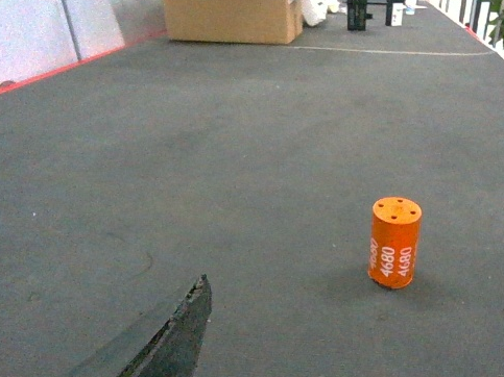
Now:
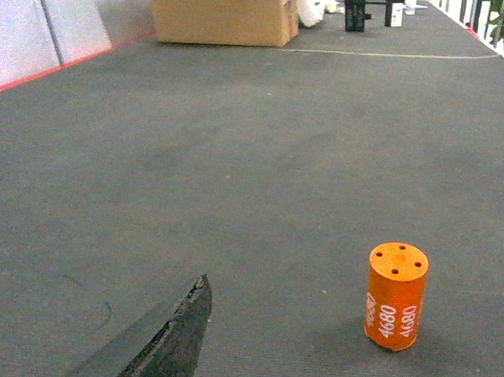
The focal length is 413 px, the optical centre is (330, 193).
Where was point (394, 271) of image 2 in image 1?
[393, 217]
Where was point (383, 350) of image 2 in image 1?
[384, 288]
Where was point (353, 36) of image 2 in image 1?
[355, 35]
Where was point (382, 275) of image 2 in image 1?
[383, 220]
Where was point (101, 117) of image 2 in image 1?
[123, 106]
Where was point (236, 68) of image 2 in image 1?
[245, 63]
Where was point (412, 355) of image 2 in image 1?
[408, 292]
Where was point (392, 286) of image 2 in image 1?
[392, 229]
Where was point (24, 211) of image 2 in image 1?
[66, 184]
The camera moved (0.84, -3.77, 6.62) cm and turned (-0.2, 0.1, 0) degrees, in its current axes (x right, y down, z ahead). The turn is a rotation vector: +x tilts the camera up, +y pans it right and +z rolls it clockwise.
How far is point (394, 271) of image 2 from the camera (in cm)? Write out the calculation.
In image 1: (393, 217)
Lens distortion: small
Without the rotation = (393, 217) rotated by (0.2, -0.1, 0) degrees = (392, 216)
Disparity in y = 216 − 271 = -55 px
Pixels from centre = 216 − 193 = 23 px
Depth = (focal length × move down − pixels from centre × move ahead) / disparity = (413 × (-3.77) − 23 × 6.62) / (-55) = (-1557.01 − 152.26) / (-55) = -1709.27 / (-55) = 31.1 cm
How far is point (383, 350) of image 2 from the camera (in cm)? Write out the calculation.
In image 1: (384, 288)
Lens distortion: small
Without the rotation = (384, 288) rotated by (0.2, -0.1, 0) degrees = (383, 286)
Disparity in y = 286 − 350 = -64 px
Pixels from centre = 286 − 193 = 93 px
Depth = (focal length × move down − pixels from centre × move ahead) / disparity = (413 × (-3.77) − 93 × 6.62) / (-64) = (-1557.01 − 615.66) / (-64) = -2172.67 / (-64) = 33.9 cm
